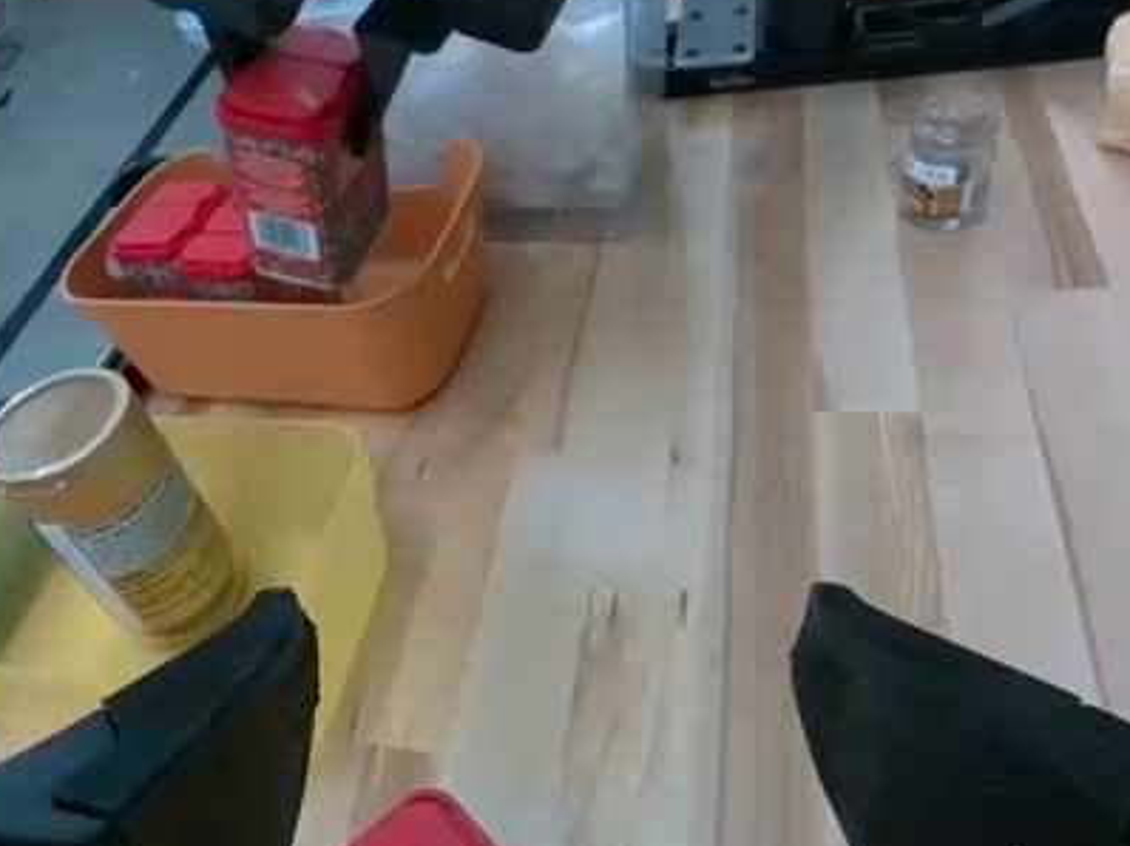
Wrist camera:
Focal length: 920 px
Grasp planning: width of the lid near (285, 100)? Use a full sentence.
The lid near (285, 100) measures 1.8 inches across.
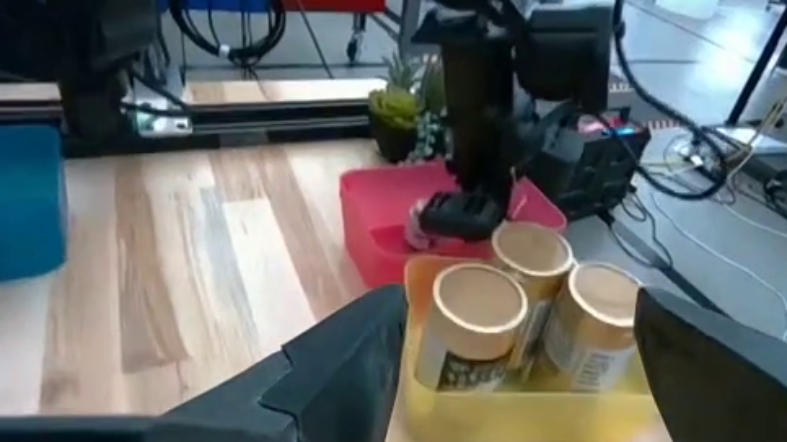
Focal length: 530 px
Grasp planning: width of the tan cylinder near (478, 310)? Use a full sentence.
The tan cylinder near (478, 310) measures 2.1 inches across.
